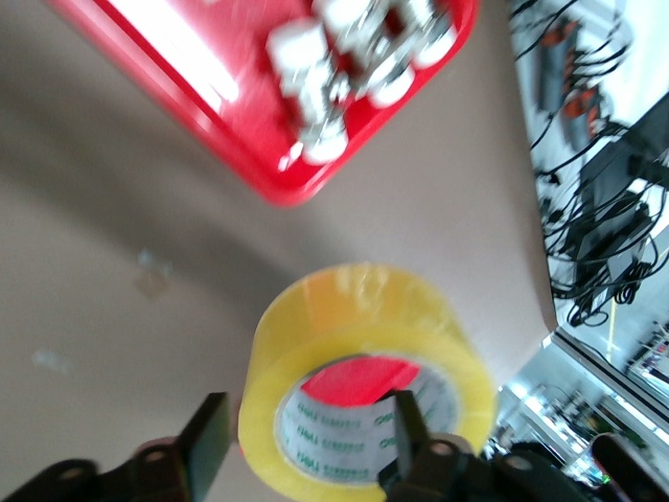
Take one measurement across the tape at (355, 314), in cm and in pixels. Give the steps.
Physical size ≈ 11.0 cm
Opposite edges: (238, 440), (462, 331)
Size in pixels = √((462 - 238)² + (440 - 331)²) = 249 px
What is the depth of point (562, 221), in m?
0.75
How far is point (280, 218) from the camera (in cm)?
41.6
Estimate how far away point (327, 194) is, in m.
0.43
